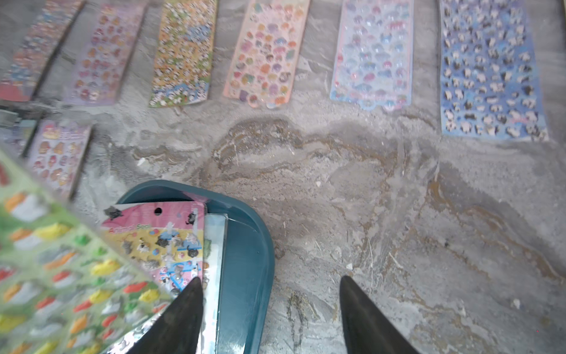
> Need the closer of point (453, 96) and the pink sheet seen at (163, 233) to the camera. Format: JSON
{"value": "pink sheet seen at (163, 233)"}
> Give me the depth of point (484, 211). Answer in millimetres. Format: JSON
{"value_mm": 218}
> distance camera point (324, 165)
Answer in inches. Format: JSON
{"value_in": 9.7}
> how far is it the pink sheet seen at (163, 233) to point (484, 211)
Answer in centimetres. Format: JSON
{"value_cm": 33.2}
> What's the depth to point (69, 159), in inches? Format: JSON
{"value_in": 11.4}
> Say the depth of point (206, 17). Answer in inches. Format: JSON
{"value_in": 12.8}
